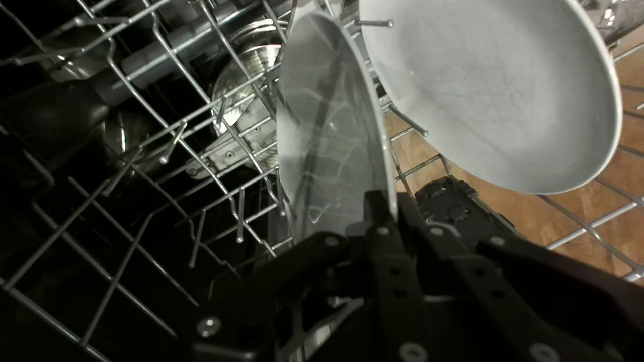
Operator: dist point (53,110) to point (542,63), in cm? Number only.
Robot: 30.6
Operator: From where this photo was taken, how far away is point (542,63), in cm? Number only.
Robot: 19.8
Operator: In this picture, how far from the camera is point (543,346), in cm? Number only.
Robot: 7.0
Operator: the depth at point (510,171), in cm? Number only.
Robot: 27.9
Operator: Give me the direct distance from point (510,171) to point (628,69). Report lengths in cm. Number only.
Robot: 22.9
